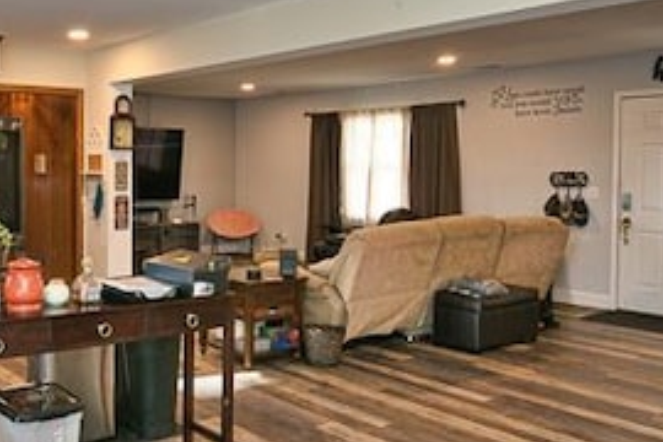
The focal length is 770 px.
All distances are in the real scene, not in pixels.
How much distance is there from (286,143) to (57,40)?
4813 mm

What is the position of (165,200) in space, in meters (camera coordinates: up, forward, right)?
(0.28, 10.29, -2.27)

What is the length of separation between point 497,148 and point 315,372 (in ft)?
14.1

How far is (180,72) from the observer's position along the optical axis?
240 inches

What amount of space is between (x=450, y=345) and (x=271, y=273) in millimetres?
1531

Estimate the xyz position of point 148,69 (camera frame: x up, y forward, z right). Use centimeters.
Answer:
(127, 626, -153)

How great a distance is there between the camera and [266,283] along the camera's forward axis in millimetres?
5318

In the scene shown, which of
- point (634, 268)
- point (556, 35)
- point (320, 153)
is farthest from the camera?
point (320, 153)

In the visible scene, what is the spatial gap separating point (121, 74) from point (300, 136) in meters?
4.27

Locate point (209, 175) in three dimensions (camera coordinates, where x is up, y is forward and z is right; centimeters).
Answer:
(66, 1104, -178)

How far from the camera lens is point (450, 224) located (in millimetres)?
6226

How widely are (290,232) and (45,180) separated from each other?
454cm

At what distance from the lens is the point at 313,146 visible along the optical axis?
10191 millimetres

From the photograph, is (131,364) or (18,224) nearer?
(131,364)

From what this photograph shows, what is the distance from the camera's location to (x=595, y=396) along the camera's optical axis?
5.20m

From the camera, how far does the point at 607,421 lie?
187 inches

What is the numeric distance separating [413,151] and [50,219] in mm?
4393

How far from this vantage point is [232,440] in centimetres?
362

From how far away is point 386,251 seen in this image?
576 centimetres

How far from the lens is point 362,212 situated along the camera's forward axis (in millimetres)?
9933

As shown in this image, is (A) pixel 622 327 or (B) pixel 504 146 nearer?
(A) pixel 622 327

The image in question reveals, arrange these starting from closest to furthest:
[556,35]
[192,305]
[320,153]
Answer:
[192,305] < [556,35] < [320,153]

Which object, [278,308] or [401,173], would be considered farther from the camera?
[401,173]
